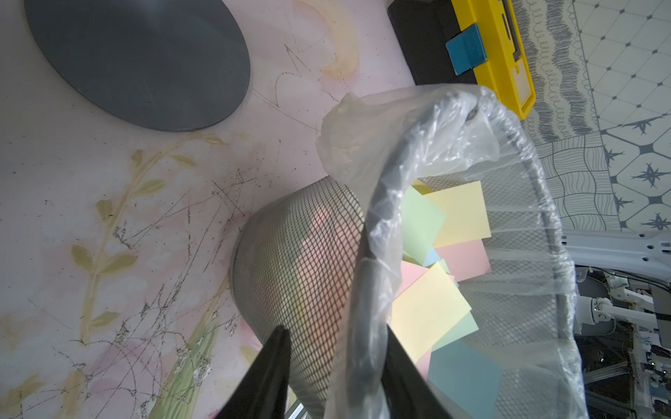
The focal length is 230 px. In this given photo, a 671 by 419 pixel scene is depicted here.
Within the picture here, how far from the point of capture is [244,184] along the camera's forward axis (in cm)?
31.2

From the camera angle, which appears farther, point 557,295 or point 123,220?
point 123,220

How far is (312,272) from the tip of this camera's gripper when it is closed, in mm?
48

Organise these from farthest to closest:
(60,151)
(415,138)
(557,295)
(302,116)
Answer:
(302,116)
(60,151)
(557,295)
(415,138)

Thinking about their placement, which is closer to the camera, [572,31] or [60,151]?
[60,151]

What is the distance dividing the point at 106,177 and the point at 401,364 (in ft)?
1.01

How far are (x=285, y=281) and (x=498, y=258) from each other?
0.662ft

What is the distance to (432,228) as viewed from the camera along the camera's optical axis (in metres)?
0.20

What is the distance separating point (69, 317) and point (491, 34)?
27.78 inches

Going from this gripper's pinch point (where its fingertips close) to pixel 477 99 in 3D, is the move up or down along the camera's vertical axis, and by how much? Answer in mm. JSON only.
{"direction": "up", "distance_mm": 104}

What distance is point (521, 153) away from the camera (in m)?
0.17

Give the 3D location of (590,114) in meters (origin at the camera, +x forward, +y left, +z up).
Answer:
(0.523, -0.578, 0.190)

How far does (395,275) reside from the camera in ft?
0.28

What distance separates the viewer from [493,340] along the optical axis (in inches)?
8.74

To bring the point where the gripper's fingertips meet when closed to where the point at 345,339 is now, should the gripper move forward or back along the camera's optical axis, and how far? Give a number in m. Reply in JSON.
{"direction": "back", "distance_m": 0.021}

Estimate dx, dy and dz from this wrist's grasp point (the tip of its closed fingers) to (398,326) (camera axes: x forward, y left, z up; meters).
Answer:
(0.083, -0.050, -0.036)

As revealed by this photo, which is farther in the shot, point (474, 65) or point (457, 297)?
point (474, 65)

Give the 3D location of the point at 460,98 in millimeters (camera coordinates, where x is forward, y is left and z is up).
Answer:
(113, -62, 48)

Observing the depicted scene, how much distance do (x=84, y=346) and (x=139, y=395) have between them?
7.0 centimetres

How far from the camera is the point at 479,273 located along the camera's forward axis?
231mm

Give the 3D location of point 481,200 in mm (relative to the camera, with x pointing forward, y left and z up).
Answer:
(211, -134, 4)

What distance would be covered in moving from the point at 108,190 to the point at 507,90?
0.65m

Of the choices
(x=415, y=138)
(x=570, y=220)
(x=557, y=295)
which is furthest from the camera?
(x=570, y=220)

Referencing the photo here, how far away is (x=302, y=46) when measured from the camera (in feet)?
1.26

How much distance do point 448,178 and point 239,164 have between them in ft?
0.82

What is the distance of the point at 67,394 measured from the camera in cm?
21.0

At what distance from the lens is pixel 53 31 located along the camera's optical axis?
21.7 centimetres
